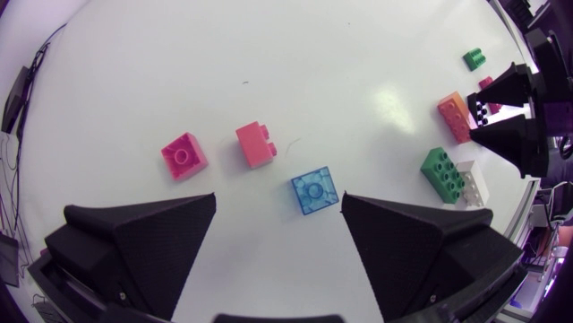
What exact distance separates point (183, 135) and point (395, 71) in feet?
0.784

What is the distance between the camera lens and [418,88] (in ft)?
0.651

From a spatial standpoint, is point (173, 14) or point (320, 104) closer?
point (320, 104)

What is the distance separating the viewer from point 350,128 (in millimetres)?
189

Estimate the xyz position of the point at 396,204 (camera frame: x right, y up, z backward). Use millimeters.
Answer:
(48, -23, -70)

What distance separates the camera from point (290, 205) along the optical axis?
177mm

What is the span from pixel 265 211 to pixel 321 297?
0.110m

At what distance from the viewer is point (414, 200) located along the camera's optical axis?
176mm

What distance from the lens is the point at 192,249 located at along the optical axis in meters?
0.081

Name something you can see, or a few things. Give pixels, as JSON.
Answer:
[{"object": "clear blue small brick", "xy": [314, 190]}]

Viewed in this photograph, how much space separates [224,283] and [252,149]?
0.137 metres

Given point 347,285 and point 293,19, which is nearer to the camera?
point 347,285

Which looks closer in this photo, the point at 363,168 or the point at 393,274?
the point at 393,274

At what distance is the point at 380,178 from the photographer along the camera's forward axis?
0.181 meters

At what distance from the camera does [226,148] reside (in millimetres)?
185

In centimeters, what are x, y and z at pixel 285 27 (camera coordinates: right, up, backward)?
(1.0, 13.8, -20.9)

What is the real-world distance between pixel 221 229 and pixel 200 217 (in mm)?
91

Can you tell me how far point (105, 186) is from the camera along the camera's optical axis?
0.579 ft
